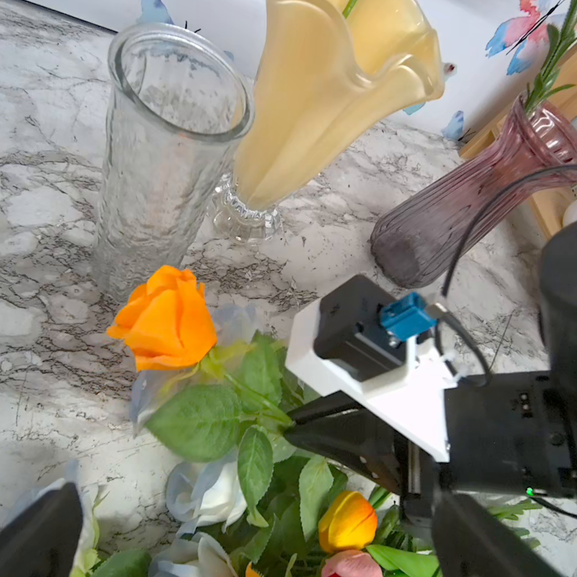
For my lab report, what is the width of the orange rose @ (x=165, y=327)?
=> Probably around 4.5 centimeters.
How much distance separates the camera from the orange rose @ (x=165, y=327)?
=> 19.1 centimeters, roughly.
Identify the one closer to the camera: the yellow vase @ (x=343, y=72) or the purple vase @ (x=418, y=231).
=> The yellow vase is closer.
Tell me how far into the scene the pink rose @ (x=350, y=569) sits, measured from the camera.
=> Close to 20.7 centimeters.
